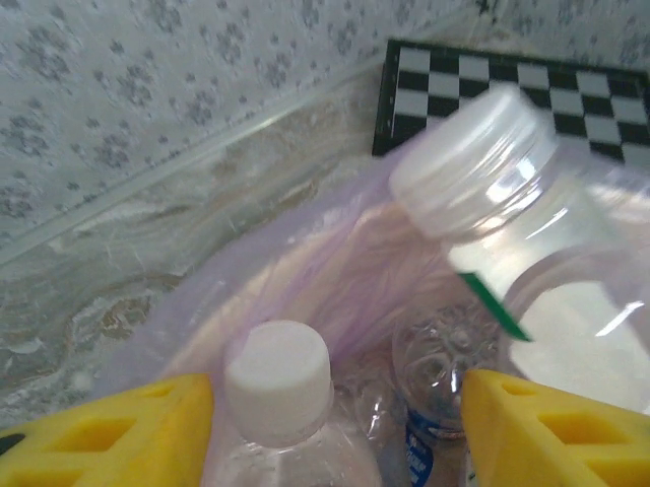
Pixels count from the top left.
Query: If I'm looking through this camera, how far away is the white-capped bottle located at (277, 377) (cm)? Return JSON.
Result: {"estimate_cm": 10.1}
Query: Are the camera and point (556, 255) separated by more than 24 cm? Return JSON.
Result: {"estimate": false}
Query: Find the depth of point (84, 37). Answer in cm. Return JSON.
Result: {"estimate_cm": 35.4}
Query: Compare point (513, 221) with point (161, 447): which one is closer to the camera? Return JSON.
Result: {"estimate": "point (161, 447)"}
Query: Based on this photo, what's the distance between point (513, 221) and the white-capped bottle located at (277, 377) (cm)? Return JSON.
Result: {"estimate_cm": 7.4}
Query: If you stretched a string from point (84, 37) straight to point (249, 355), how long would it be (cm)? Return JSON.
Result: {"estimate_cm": 38.4}
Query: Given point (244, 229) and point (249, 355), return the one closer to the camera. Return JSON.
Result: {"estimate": "point (249, 355)"}
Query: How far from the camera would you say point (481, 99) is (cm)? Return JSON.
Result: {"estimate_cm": 10.0}
